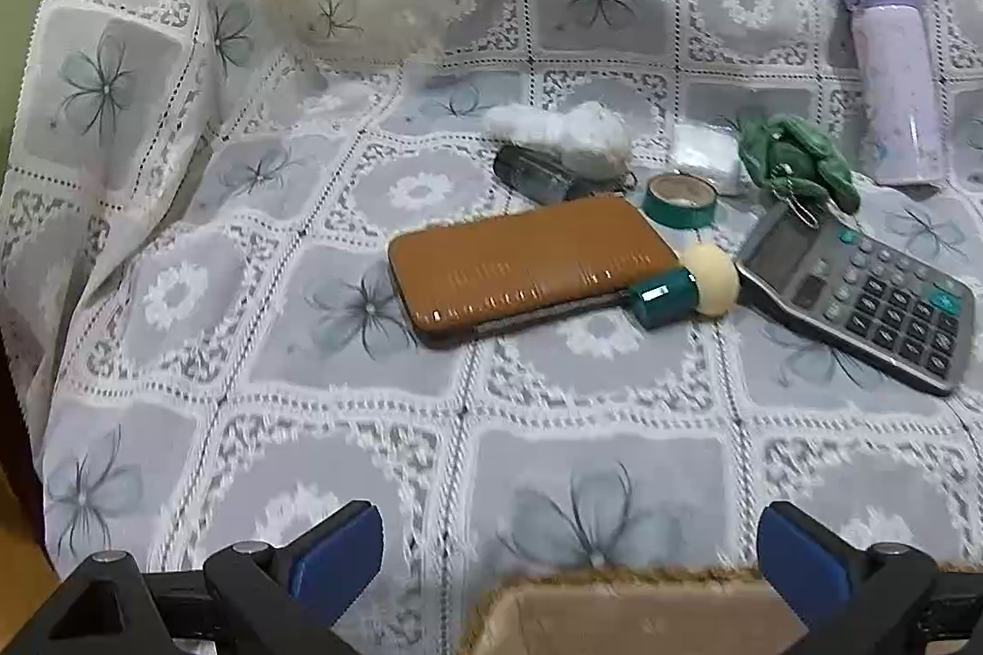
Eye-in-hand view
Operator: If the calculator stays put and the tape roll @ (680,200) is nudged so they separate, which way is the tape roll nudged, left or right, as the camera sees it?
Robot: Left
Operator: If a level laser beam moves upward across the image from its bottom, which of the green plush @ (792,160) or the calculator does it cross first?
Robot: The calculator
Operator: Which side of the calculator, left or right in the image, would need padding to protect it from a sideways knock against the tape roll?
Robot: Left
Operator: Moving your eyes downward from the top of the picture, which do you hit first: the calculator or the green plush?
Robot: The green plush
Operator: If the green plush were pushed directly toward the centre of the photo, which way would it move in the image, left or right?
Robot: Left
